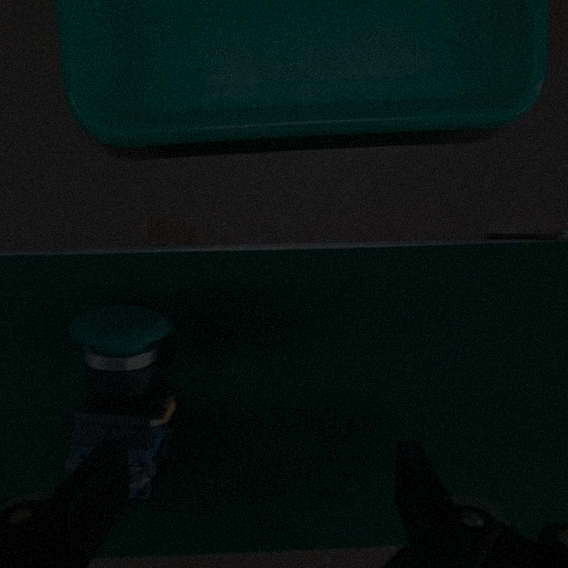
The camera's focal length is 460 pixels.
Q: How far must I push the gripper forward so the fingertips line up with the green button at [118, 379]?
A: Roughly 2.2 cm ahead of the tips.
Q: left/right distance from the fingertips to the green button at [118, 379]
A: That's 6.0 cm to the left.
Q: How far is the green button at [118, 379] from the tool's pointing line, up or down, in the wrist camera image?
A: Just 2.0 cm up.
